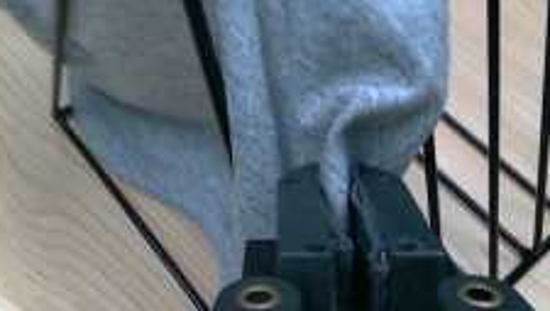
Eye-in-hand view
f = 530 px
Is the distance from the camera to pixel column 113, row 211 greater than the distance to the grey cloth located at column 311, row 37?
Yes
